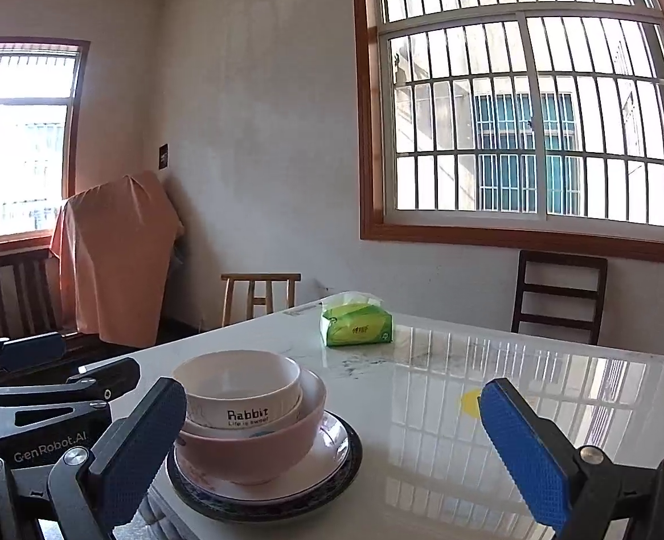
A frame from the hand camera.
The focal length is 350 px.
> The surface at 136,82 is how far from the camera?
245.1cm
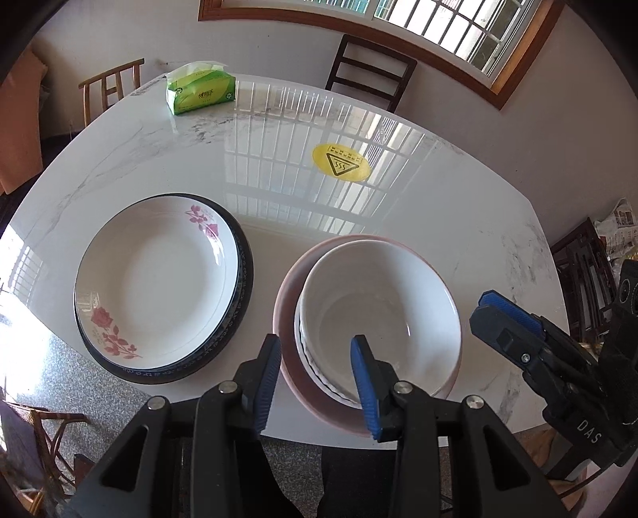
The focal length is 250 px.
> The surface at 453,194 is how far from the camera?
40.0cm
